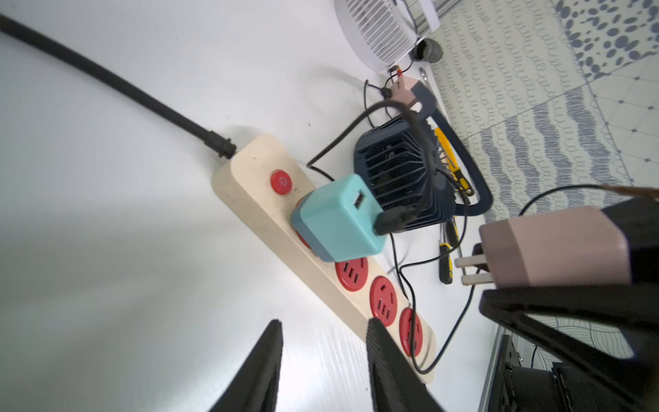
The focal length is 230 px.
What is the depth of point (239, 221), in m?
0.158
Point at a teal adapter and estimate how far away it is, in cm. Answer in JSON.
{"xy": [335, 215], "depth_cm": 12.4}
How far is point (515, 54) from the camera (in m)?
0.565
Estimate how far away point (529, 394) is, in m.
0.368
